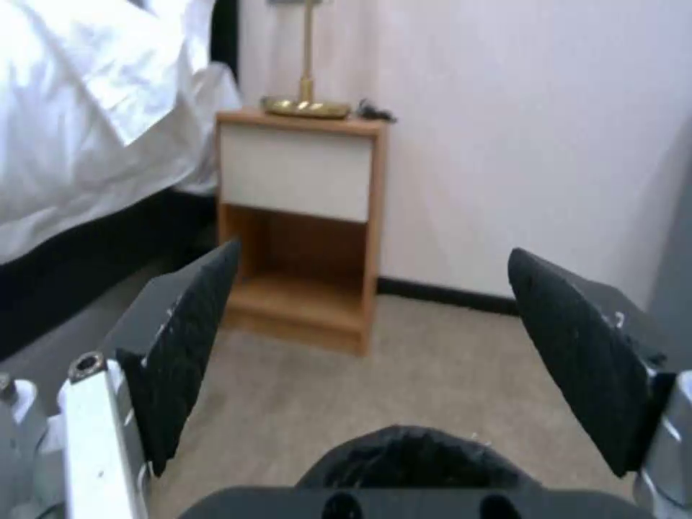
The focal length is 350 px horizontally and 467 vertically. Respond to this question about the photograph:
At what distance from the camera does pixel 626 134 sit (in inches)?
37.65

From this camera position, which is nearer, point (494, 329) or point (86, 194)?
point (86, 194)

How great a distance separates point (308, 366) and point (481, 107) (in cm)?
72.1

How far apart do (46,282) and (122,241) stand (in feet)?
0.560

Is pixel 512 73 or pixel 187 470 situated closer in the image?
pixel 187 470

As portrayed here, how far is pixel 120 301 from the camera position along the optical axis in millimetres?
736

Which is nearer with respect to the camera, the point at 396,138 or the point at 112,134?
the point at 112,134

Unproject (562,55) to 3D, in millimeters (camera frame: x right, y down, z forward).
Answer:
(574, -406, 934)

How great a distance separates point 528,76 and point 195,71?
2.858ft

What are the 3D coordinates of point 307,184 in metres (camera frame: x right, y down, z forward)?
(-0.092, -0.131, 0.822)

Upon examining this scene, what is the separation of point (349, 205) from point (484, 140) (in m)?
0.474

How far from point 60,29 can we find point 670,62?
1287 millimetres

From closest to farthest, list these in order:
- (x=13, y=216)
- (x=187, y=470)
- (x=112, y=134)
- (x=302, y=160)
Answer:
(x=13, y=216) < (x=112, y=134) < (x=187, y=470) < (x=302, y=160)

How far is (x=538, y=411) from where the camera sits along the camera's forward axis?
80.3cm

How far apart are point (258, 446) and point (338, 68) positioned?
79.8cm

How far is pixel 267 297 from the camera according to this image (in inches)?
38.80

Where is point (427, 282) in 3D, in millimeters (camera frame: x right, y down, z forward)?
(267, 59, 1176)

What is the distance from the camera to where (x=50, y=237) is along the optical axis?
0.512 m

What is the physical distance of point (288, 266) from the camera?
3.807ft

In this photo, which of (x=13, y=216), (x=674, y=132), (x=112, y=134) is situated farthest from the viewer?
(x=674, y=132)

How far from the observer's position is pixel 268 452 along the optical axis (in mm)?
654

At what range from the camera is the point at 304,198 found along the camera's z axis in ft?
2.731

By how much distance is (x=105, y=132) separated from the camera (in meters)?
0.539
